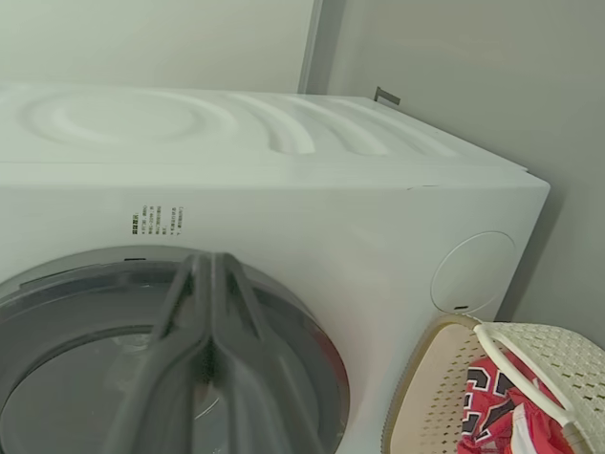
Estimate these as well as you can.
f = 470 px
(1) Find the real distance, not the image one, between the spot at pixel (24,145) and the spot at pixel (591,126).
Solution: 23 in
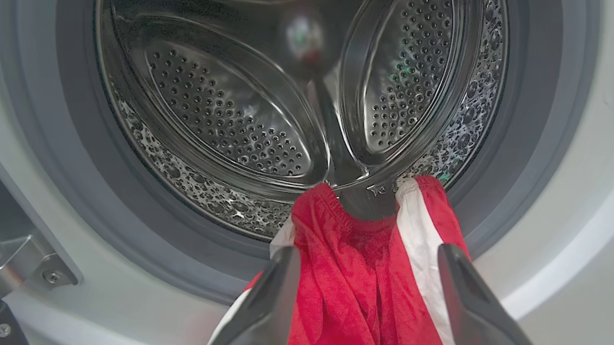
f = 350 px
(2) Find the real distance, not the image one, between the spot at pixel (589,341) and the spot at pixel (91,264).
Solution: 19 in
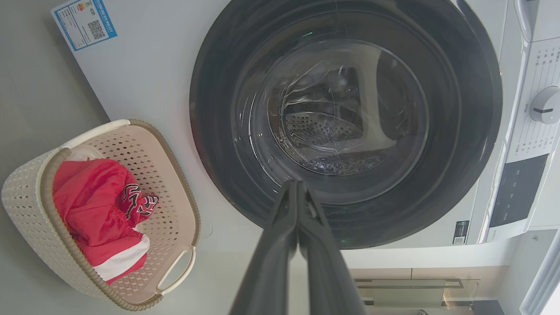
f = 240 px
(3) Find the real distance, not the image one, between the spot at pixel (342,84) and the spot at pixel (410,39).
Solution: 5 in
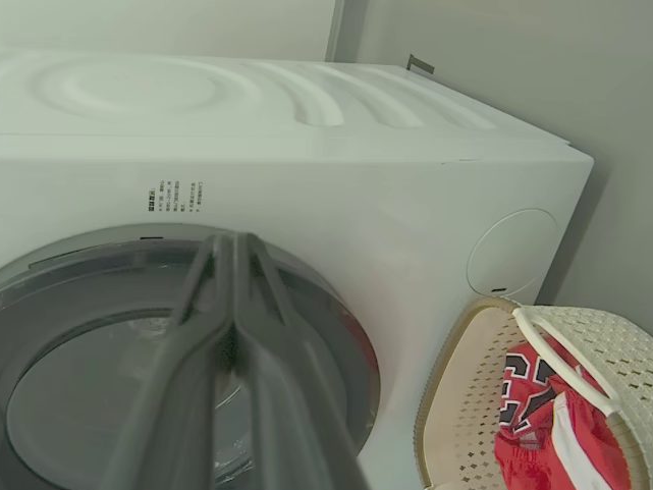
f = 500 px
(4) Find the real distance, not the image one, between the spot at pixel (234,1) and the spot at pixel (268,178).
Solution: 26 in
